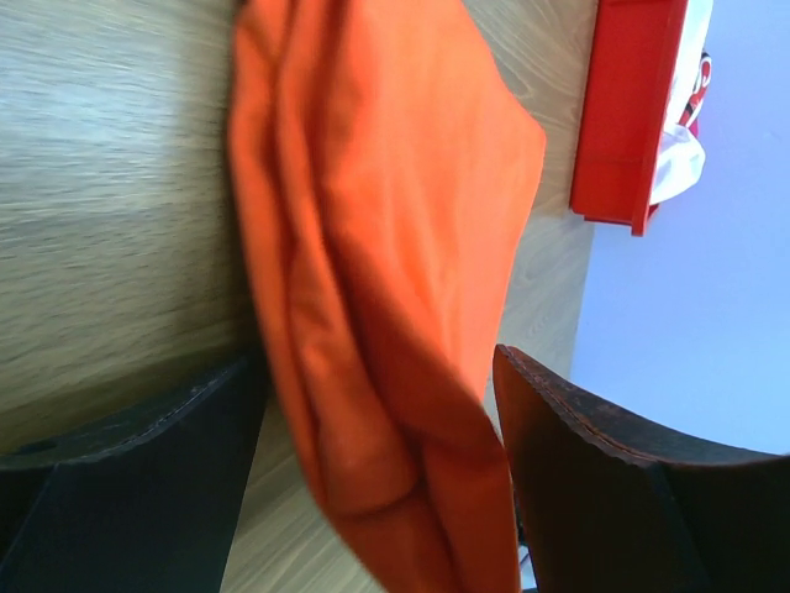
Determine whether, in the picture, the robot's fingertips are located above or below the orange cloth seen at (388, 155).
below
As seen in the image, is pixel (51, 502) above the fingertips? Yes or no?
no
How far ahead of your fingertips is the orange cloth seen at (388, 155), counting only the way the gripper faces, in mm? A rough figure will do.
42 millimeters
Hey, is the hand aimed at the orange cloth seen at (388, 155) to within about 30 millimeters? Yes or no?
no
